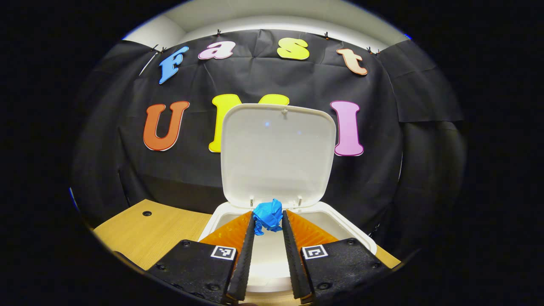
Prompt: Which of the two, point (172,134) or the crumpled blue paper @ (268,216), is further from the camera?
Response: point (172,134)

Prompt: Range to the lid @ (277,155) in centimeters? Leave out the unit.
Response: 20.7

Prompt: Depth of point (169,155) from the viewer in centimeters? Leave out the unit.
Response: 51.1

